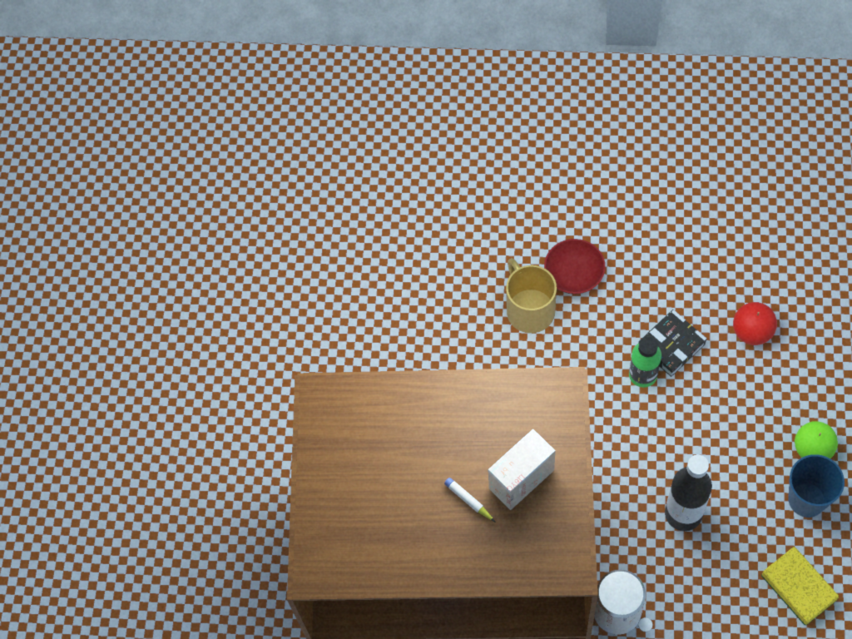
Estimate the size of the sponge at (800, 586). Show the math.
Physical size ≈ 10.3 cm
Opposite edges: (777, 559), (822, 611)
Size in the image = sqrt((822 - 777)^2 + (611 - 559)^2) = 69 px
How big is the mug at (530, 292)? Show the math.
Physical size ≈ 11.3 cm
Opposite edges: (529, 333), (532, 265)
Size in the image = sqrt((532 - 529)^2 + (333 - 265)^2) = 68 px
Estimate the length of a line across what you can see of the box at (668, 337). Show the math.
Physical size ≈ 7.9 cm
Opposite edges: (656, 324), (688, 358)
Size in the image = sqrt((688 - 656)^2 + (358 - 324)^2) = 47 px
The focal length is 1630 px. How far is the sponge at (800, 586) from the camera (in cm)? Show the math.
Distance from the camera = focal length * physical size / size in the image = 1630 * 10.3 / 69 = 243.3 cm
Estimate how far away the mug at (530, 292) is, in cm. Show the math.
Distance from the camera = focal length * physical size / size in the image = 1630 * 11.3 / 68 = 270.9 cm
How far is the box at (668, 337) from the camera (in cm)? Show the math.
Distance from the camera = focal length * physical size / size in the image = 1630 * 7.9 / 47 = 274.0 cm
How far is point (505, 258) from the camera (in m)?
2.792
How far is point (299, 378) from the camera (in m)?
2.227
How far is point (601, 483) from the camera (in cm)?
261.5
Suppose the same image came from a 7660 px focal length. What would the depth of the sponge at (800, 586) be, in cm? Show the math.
Distance from the camera = focal length * physical size / size in the image = 7660 * 10.3 / 69 = 1143.4 cm
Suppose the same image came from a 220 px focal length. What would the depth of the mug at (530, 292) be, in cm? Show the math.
Distance from the camera = focal length * physical size / size in the image = 220 * 11.3 / 68 = 36.6 cm
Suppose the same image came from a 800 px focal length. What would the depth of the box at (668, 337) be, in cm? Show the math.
Distance from the camera = focal length * physical size / size in the image = 800 * 7.9 / 47 = 134.5 cm
